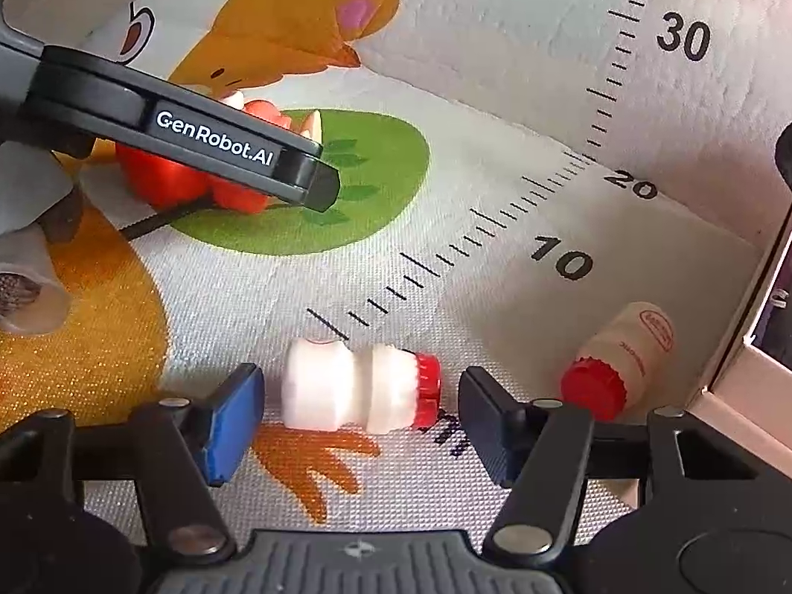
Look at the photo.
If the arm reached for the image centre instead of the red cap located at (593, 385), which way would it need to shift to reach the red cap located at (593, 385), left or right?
right
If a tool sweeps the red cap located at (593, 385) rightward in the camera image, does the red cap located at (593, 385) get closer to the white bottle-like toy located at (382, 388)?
no
